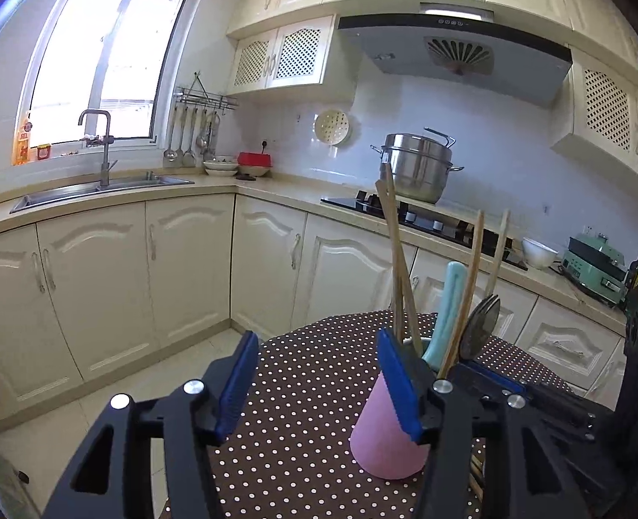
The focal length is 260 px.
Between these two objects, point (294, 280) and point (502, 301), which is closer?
point (502, 301)

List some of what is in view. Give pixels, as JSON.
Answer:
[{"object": "steel sink", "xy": [100, 190]}]

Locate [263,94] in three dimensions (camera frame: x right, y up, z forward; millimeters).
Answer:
(-321, 964, 1302)

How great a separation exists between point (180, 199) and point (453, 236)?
3.175ft

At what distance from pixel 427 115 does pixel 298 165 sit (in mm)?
774

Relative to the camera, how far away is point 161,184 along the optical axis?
35.63 inches

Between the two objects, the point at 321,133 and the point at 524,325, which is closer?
the point at 524,325

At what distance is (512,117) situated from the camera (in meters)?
0.841

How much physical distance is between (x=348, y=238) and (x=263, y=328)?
0.612 metres

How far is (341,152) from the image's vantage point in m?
1.323

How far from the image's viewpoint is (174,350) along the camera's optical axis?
3.524 ft

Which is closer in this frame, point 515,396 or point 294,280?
point 515,396

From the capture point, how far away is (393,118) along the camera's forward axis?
1.145 m

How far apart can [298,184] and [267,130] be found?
1.671 ft

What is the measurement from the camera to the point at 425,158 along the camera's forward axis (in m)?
0.821

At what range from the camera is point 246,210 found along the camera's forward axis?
1.044 metres

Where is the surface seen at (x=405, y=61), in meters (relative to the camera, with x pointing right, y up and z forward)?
(0.407, 0.932, 0.933)

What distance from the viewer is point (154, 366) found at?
98.4cm
